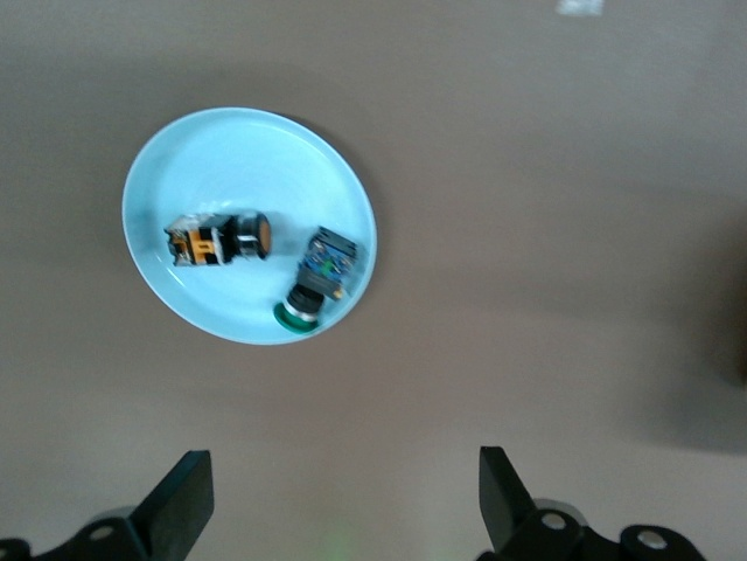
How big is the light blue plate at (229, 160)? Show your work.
True size ≈ 18.6 cm
Edges: (132, 167), (367, 285)
Size in the image = sqrt((367 - 132)^2 + (285 - 167)^2) = 263 px
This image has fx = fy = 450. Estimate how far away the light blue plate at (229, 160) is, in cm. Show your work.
Depth = focal length * true size / size in the image = 450 * 18.6 / 263 = 31.8 cm
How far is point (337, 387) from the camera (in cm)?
42.2
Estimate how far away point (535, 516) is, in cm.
10.7
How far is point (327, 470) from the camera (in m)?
0.472
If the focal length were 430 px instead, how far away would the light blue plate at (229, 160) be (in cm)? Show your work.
Depth = focal length * true size / size in the image = 430 * 18.6 / 263 = 30.4 cm
